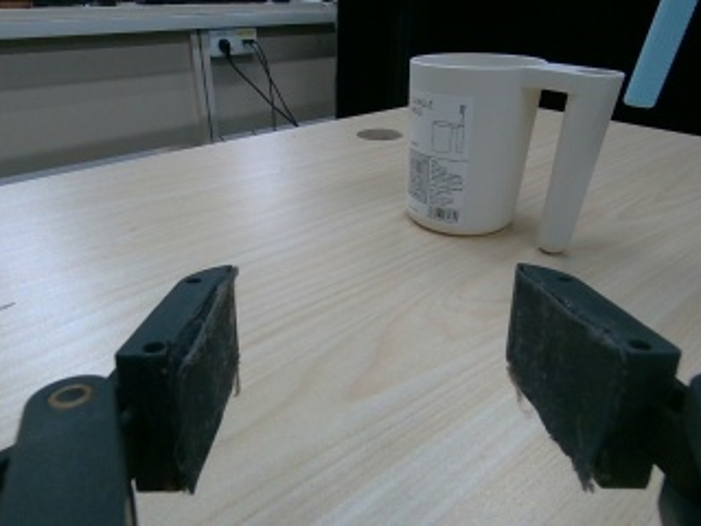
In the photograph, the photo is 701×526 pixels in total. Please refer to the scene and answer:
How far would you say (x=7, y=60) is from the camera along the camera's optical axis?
1.231m

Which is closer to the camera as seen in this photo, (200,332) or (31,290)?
(200,332)

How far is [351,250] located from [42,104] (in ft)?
4.685

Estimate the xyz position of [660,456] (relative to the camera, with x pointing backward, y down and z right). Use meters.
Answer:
(-0.068, 0.027, 0.044)

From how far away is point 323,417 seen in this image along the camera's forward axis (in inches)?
6.68

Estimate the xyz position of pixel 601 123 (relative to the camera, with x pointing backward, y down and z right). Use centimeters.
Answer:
(-23.5, -6.8, 12.3)

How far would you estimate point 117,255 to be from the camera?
27.0 cm

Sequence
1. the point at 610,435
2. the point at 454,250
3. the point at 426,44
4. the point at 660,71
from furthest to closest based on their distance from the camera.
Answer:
1. the point at 426,44
2. the point at 454,250
3. the point at 660,71
4. the point at 610,435

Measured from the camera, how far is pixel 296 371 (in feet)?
0.623

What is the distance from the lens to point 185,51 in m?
1.495

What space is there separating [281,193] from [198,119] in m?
1.413

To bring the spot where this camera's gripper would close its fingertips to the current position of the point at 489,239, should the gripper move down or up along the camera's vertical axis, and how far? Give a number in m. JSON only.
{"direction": "up", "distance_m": 0.022}

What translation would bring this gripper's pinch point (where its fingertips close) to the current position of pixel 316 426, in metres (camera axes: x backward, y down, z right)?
(-0.052, 0.050, -0.018)

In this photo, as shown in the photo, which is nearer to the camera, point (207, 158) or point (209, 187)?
point (209, 187)

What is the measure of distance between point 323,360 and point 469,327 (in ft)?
0.229

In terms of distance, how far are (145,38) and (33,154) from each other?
0.477m

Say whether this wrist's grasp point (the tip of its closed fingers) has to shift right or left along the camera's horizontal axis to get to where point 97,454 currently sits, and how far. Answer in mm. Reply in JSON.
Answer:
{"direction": "left", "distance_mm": 35}

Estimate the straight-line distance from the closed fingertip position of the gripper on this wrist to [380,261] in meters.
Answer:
0.155

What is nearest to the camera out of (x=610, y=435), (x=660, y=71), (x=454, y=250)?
(x=610, y=435)

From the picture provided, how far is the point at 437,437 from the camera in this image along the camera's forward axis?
0.163 metres

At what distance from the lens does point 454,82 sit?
0.249 metres

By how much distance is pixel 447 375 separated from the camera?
0.190m

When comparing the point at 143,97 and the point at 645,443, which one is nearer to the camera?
the point at 645,443

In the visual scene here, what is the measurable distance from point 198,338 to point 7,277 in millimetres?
236

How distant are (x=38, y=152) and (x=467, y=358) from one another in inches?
61.11

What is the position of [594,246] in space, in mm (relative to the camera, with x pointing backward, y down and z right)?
(-289, -10, 147)

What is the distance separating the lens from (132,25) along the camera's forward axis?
4.389ft
